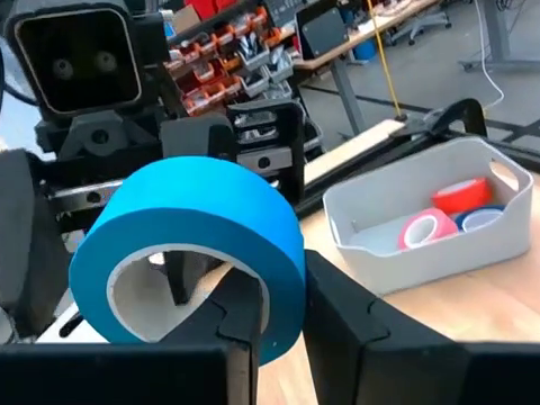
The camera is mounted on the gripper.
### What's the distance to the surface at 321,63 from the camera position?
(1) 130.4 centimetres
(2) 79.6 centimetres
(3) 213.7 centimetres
3

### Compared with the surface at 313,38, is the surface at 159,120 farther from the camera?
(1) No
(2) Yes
1

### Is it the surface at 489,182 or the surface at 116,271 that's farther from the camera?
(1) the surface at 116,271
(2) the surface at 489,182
2

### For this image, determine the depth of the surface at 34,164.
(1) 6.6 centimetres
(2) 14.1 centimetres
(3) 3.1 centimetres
2

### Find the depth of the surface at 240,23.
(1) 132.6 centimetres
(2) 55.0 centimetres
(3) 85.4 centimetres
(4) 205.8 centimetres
4

